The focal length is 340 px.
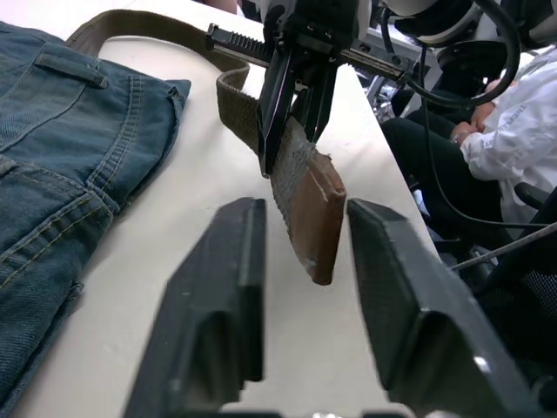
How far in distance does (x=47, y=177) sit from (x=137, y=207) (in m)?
0.056

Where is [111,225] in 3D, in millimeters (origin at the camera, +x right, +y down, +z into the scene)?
(-101, 11, 209)

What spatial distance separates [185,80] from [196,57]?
8.1cm

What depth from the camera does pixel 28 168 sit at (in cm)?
17.7

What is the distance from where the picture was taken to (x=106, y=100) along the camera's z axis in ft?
0.930

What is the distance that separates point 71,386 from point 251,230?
0.129m

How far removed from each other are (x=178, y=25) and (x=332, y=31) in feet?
0.996

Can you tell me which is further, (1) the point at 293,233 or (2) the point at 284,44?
(2) the point at 284,44

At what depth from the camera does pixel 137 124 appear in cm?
27.2

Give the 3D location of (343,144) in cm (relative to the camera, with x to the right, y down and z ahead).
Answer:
(7.3, -6.9, 37.3)

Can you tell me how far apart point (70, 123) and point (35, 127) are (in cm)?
2.4

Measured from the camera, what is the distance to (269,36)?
0.189 m

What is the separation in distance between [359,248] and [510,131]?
1.010m

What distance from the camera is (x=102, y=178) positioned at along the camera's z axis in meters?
0.205

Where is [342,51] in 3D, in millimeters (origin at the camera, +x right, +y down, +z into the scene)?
(36, -86, 187)

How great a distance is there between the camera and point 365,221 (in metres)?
0.083

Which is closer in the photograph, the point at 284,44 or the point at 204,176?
the point at 284,44

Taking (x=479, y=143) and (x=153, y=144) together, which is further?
(x=479, y=143)

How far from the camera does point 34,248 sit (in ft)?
0.512

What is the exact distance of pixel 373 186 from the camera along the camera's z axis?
1.088 ft

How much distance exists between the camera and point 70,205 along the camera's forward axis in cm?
17.5

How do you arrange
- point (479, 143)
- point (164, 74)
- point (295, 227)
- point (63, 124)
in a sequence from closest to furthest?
1. point (295, 227)
2. point (63, 124)
3. point (164, 74)
4. point (479, 143)

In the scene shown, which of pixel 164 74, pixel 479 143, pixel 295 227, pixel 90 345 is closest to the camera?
pixel 295 227
